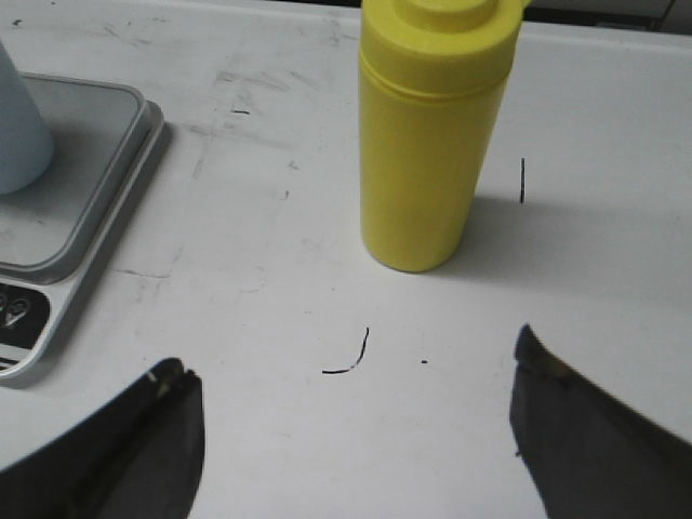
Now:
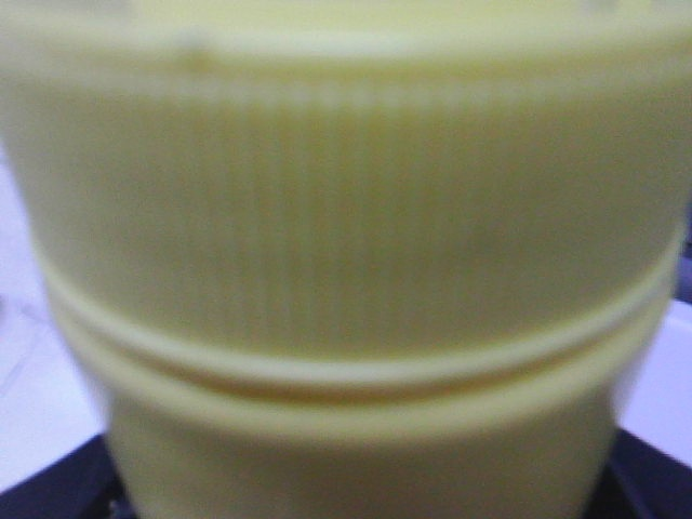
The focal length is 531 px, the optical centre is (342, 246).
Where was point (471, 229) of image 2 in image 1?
out of view
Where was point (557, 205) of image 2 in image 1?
out of view
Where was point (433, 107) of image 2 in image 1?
out of view
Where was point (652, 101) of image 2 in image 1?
out of view
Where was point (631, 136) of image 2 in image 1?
out of view
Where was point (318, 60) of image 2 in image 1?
out of view
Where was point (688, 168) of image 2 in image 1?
out of view
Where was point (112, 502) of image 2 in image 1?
on the gripper
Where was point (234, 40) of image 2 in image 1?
out of view
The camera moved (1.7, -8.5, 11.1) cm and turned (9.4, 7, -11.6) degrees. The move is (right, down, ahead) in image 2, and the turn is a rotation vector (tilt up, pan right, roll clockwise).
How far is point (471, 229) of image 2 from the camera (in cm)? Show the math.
Match in image 1: out of view, so can't triangulate
Depth ≈ 16.2 cm
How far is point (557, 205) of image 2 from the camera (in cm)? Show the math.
Match in image 1: out of view, so can't triangulate
Depth ≈ 17.7 cm
